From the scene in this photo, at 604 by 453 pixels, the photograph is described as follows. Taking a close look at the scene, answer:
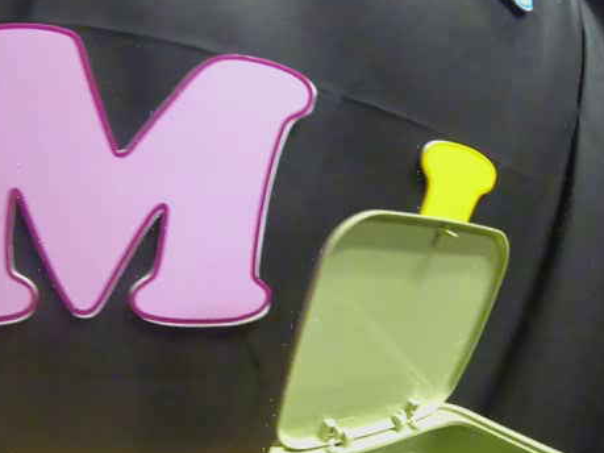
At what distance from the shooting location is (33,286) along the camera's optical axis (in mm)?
323

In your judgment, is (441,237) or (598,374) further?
(598,374)

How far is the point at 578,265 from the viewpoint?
0.755m

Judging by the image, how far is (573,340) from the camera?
72.0 centimetres

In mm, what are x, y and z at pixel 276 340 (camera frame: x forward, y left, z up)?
(483, 30, -153)

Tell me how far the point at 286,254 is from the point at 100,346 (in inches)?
8.95

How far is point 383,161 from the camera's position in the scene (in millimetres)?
503

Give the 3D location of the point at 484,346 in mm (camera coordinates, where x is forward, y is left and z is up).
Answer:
(741, -361, -259)

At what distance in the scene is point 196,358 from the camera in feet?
1.417

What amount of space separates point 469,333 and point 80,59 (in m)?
0.430

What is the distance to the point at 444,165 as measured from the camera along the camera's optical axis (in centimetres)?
55.4

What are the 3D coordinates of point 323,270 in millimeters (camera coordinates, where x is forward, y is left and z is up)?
(238, -12, -28)

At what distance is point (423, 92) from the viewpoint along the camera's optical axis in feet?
1.707

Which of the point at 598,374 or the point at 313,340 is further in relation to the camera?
the point at 598,374

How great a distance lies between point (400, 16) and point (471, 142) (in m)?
0.239

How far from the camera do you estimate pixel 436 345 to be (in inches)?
12.33

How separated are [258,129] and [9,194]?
24.2 cm

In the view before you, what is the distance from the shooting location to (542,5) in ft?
2.280

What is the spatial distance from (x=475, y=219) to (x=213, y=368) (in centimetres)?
46.0

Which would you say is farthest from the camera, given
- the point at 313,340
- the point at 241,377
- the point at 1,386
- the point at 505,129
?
the point at 505,129

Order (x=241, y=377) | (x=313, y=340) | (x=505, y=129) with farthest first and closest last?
1. (x=505, y=129)
2. (x=241, y=377)
3. (x=313, y=340)

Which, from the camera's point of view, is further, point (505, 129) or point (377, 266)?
point (505, 129)

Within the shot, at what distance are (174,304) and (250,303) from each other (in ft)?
0.274
